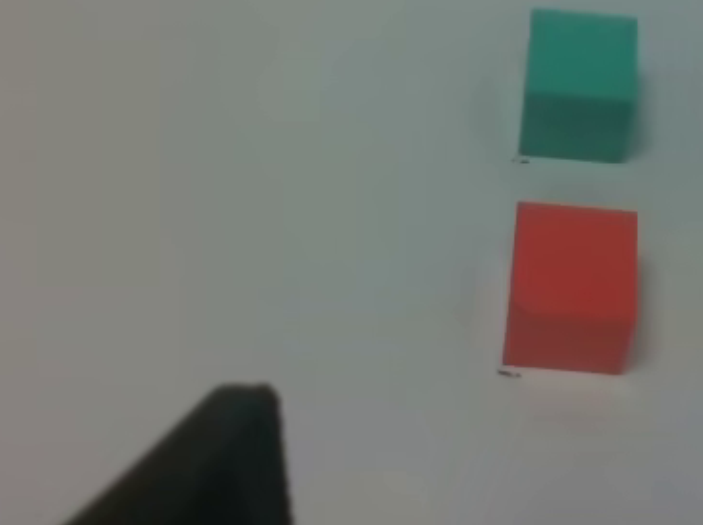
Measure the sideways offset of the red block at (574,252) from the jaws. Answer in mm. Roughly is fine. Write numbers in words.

right by twelve millimetres

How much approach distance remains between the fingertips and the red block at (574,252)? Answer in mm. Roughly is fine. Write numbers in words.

two hundred thirty-one millimetres

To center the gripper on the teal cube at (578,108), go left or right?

right

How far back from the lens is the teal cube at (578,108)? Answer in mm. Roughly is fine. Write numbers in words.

four hundred seventeen millimetres

